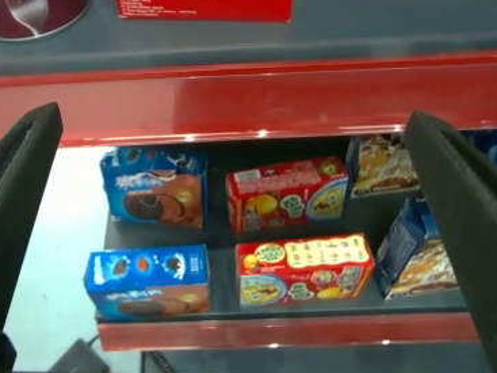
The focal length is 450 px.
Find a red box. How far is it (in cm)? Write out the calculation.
Pixel: (298, 270)
Edge pixels: (240, 276), (374, 264)
Apparent size = √((374 − 240)² + (276 − 264)²) = 135 px
True size ≈ 14.0 cm
Distance = focal length × true size ÷ apparent size = 450 × 14.0 ÷ 135 = 46.7 cm
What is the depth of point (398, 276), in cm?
47.0
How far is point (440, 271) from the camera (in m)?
0.47
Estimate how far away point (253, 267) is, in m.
0.46
